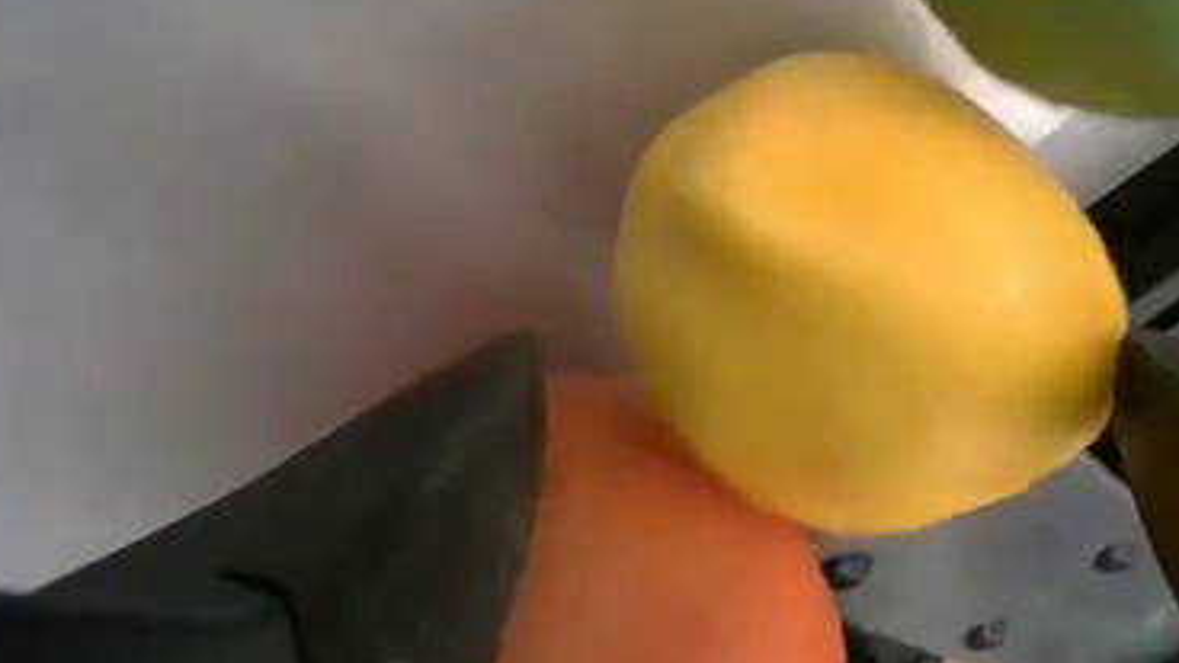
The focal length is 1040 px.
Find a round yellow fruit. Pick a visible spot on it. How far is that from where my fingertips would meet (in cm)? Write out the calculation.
Where the fingertips would meet: pixel (830, 380), depth: about 10.9 cm
Round yellow fruit: pixel (866, 289), depth: about 9.4 cm
Forward = object depth - fingertip depth = 9.4 - 10.9 = -1.5 cm
Right of the fingertips: about 0.2 cm
Down from the fingertips: about -1.1 cm
Total distance = sqrt(forward^2 + right^2 + down^2) = sqrt((-1.5)^2 + 0.2^2 + (-1.1)^2) = 1.9 cm
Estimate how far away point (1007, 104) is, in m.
0.14
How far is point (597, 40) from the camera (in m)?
0.12
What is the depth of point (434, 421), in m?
0.08
